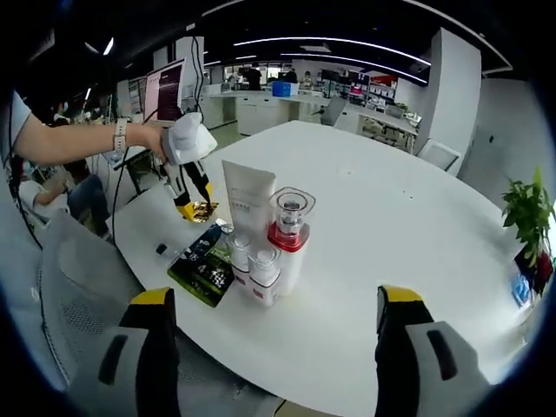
**Estimate the camera's range to the spot at (274, 91). In m, please.**
2.41 metres

**Compare the spot at (123, 214) with the spot at (343, 264): which one is closer to the camera?**
The spot at (343, 264)

**how far away is the spot at (269, 70) from the camera in this shot
In m, please.**
4.45 metres

**In three-dimensional space, how far apart are the spot at (123, 214) and the spot at (274, 91) (m)?**
2.76 metres

